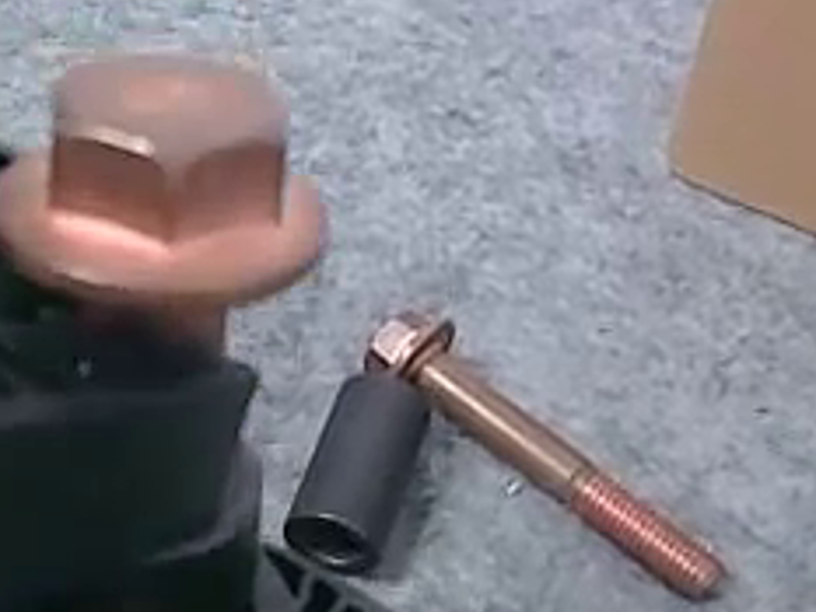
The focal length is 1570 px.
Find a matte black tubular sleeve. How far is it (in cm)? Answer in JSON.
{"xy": [355, 487], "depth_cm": 27.5}
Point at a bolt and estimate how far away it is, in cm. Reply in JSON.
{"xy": [408, 340], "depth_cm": 29.8}
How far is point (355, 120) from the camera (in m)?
0.36
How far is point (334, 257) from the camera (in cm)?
33.4
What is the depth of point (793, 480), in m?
0.29
